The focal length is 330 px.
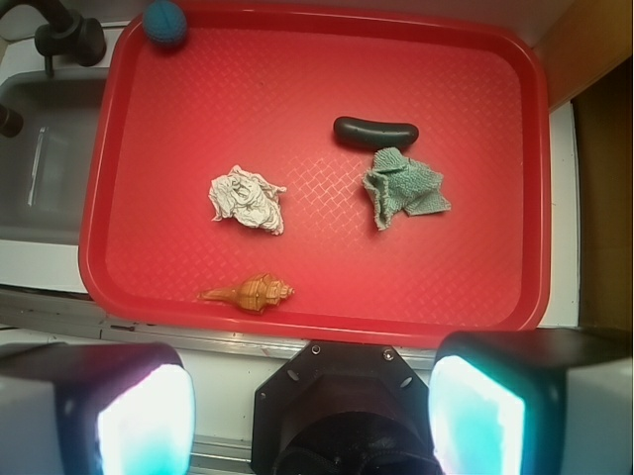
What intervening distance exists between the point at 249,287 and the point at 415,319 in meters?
0.147

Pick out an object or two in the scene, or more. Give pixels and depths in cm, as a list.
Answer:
- plastic pickle (375,132): 28.2 cm
- red tray (475,268): 28.6 cm
- crumpled white cloth (249,198): 26.5 cm
- tan seashell (253,293): 26.9 cm
- blue knitted ball (165,22): 28.7 cm
- light blue wrinkly cloth (401,189): 27.1 cm

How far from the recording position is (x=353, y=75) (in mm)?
303

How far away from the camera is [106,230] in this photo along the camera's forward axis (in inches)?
11.86

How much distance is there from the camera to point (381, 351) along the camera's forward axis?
27.1cm

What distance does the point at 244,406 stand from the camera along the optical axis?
28.4 cm

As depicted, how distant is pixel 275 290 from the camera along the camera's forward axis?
272 millimetres

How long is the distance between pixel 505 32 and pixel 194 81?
0.996ft

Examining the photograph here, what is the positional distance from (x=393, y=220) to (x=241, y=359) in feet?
0.603

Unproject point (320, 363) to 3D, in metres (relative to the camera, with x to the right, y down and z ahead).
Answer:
(0.016, 0.101, 0.271)

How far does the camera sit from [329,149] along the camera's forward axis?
0.298 meters

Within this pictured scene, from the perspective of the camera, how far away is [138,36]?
1.002ft

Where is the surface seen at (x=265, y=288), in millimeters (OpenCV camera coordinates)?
(-29, 38, 271)

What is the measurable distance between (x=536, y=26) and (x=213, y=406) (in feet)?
1.517

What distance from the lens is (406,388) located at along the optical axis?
0.858 ft
